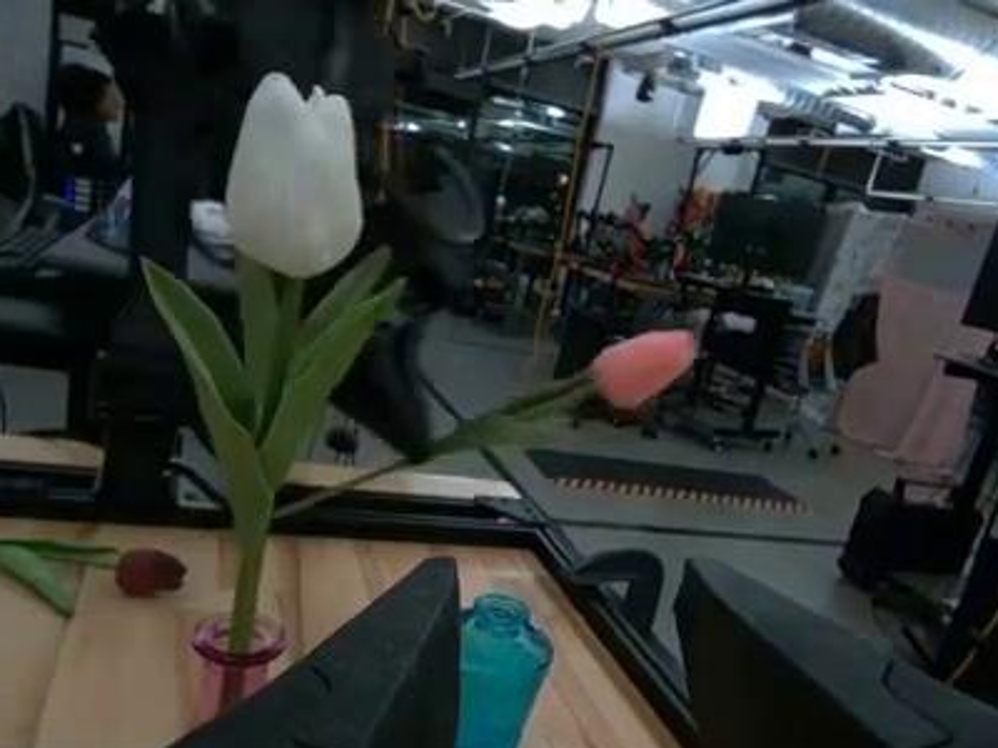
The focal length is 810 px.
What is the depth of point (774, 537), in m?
3.35
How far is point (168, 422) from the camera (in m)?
0.66
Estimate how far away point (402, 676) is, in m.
0.07
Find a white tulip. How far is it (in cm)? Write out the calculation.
Location: (290, 175)
Endpoints: (294, 88), (294, 275)
Span in the image = 275 - 88 = 187 px
Actual span: about 4.7 cm
Depth = focal length * actual span / span in the image = 810 * 4.7 / 187 = 20.4 cm
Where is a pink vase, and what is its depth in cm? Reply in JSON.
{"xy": [235, 669], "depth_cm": 29.1}
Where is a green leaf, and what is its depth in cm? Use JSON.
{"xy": [13, 559], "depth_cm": 55.4}
